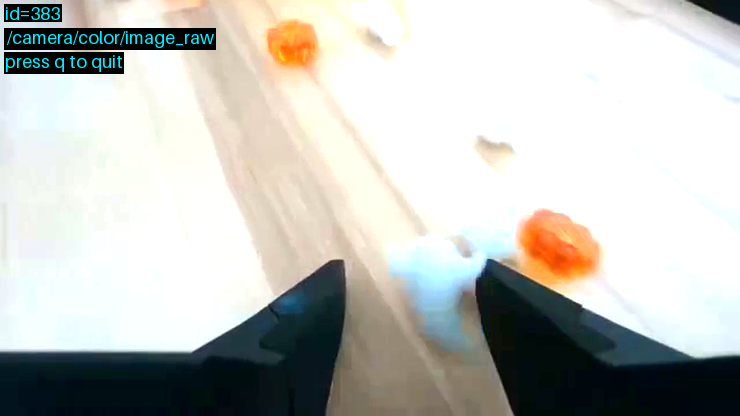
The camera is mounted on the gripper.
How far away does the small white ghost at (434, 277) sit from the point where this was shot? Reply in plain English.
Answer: It's about 113mm away.
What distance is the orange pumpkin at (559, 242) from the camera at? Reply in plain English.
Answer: Estimated at 110mm.
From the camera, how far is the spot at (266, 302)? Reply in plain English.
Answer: Maybe 110mm.
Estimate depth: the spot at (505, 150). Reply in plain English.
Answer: The spot at (505, 150) sits about 147mm away.
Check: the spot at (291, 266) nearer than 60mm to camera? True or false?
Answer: false
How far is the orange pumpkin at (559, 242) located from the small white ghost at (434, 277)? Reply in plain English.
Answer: Approximately 38mm.
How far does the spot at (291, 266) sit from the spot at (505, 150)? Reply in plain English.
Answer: It comes to 92mm.
